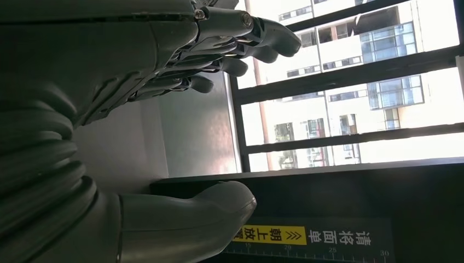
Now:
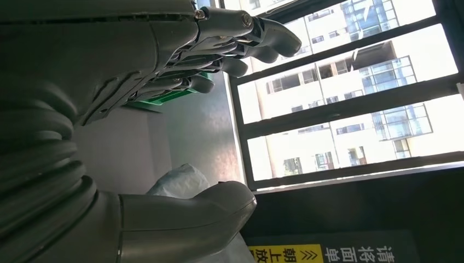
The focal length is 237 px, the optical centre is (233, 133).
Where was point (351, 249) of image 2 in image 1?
[332, 232]
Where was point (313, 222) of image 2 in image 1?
[299, 206]
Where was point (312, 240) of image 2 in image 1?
[297, 222]
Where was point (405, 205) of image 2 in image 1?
[387, 196]
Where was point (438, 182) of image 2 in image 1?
[421, 176]
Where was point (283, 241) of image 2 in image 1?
[270, 222]
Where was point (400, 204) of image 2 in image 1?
[382, 194]
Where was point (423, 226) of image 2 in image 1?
[401, 215]
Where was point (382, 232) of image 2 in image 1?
[363, 218]
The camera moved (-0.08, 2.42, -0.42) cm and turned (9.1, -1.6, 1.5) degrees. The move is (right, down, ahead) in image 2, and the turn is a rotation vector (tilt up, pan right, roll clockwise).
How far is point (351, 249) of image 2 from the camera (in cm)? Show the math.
Match in image 1: (332, 232)
Lens distortion: small
Corrected for the turn = (332, 232) rotated by (-9.1, 1.6, -1.5) degrees = (352, 278)
Parallax in y = 278 - 249 = 29 px
Pixels from centre = 278 - 133 = 145 px
Depth = (focal length × move down - pixels from centre × move ahead) / parallax = (237 × 2.42 - 145 × (-0.42)) / 29 = (573.54 - (-60.9)) / 29 = 634.44 / 29 = 21.9 cm
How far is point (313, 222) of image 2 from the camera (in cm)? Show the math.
Match in image 1: (299, 206)
Lens distortion: small
Corrected for the turn = (299, 206) rotated by (-9.1, 1.6, -1.5) degrees = (313, 249)
Parallax in y = 249 - 222 = 27 px
Pixels from centre = 249 - 133 = 116 px
Depth = (focal length × move down - pixels from centre × move ahead) / parallax = (237 × 2.42 - 116 × (-0.42)) / 27 = (573.54 - (-48.72)) / 27 = 622.26 / 27 = 23.0 cm
